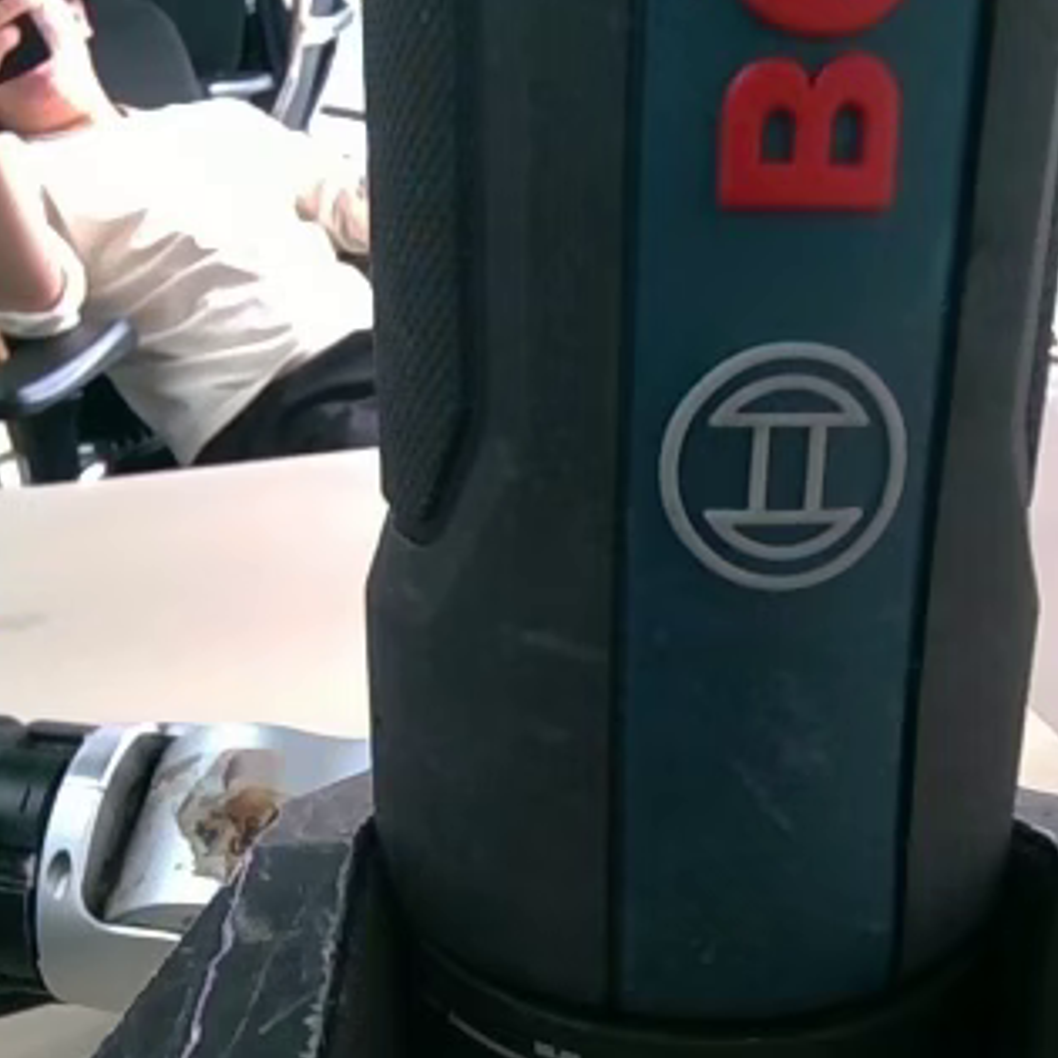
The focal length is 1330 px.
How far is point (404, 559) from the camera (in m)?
0.069
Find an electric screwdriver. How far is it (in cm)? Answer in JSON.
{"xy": [727, 122], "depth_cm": 5.7}
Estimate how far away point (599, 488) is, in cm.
6.2
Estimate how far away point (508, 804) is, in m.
0.069
